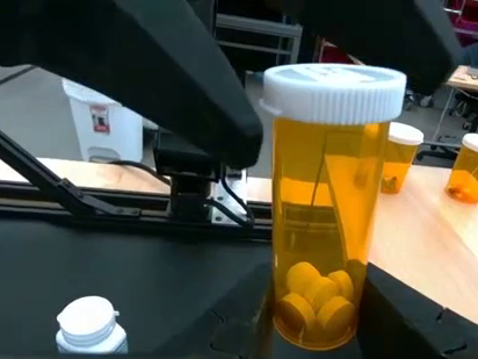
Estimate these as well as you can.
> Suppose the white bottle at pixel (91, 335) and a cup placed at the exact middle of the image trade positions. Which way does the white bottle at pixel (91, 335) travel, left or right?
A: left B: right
B
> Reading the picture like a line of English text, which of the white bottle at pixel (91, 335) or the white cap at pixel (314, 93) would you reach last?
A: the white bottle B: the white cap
B
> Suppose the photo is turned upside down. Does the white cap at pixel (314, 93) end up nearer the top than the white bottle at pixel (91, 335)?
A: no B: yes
A
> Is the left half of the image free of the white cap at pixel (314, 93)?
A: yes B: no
A
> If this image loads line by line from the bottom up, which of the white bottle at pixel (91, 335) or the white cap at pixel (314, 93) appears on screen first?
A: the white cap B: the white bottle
B
